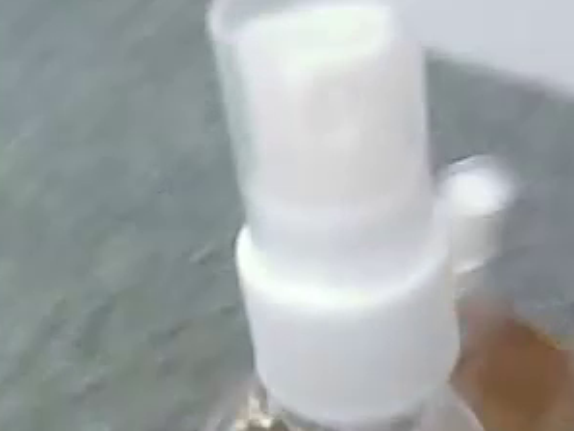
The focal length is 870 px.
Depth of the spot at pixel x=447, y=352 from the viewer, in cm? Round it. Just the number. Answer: 10
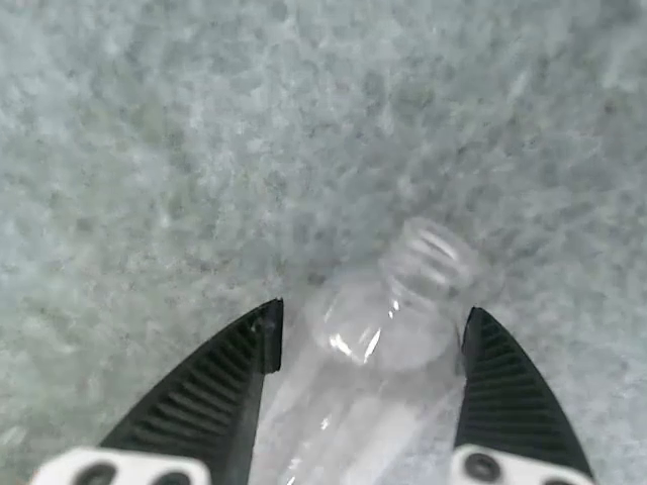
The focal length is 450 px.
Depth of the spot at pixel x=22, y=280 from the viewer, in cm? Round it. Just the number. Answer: 14
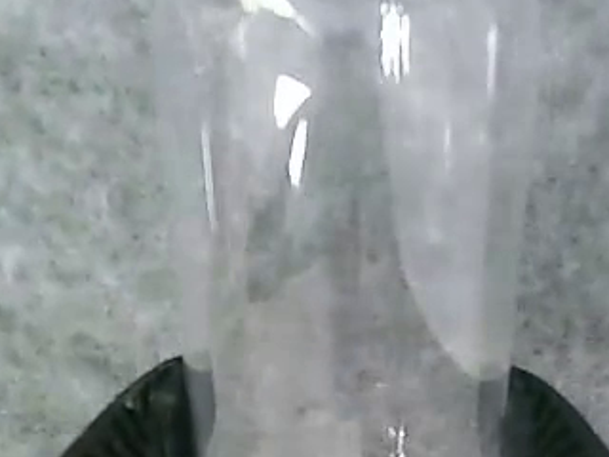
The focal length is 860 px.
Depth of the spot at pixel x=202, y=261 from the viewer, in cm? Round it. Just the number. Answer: 12
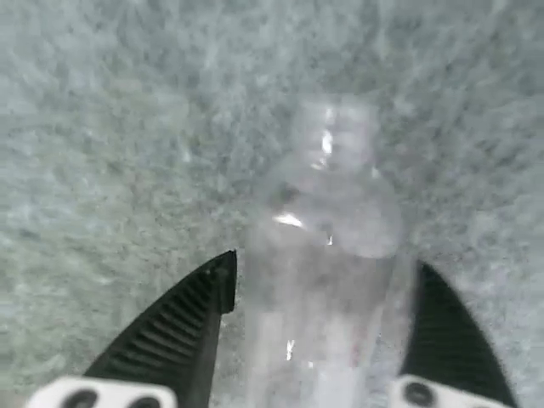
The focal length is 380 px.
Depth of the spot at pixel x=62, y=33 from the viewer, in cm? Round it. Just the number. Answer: 11
